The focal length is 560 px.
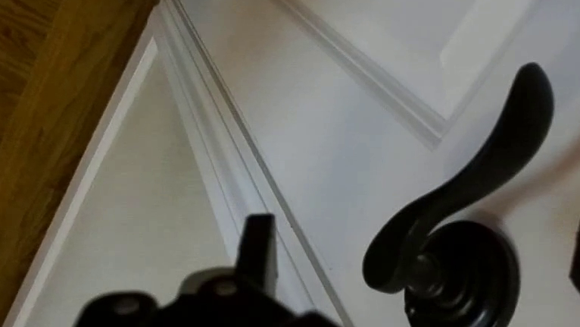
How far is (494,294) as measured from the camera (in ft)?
0.79

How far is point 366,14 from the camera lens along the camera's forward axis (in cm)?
44.6

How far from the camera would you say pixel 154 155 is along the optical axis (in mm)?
798

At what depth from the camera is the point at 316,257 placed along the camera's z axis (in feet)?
1.22

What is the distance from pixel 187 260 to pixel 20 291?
87.4 centimetres

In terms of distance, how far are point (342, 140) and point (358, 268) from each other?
10.6 cm

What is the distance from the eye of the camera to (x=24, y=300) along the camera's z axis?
3.934ft

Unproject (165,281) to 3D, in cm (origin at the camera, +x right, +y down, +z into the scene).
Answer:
(-13.6, 13.0, 61.4)

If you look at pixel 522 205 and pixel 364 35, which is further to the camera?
pixel 364 35

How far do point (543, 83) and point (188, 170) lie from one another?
0.51 m

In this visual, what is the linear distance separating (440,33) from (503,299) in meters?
0.19

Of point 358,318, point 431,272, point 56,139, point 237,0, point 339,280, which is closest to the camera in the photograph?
point 431,272

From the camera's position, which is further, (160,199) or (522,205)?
(160,199)

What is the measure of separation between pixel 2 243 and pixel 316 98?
1.01m

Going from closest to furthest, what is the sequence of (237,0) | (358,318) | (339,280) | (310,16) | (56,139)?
(358,318) < (339,280) < (310,16) < (237,0) < (56,139)

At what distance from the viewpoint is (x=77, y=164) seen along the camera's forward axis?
1.18 m

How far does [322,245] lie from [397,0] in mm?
189

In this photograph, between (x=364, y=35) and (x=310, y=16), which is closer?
(x=364, y=35)

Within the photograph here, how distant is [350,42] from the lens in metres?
0.45

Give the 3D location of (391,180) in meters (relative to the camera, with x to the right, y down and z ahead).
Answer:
(0.063, 0.011, 0.341)

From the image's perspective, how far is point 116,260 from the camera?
783mm

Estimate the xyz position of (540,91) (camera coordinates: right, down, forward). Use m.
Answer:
(0.093, -0.027, 0.203)

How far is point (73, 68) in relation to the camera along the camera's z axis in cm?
108.1
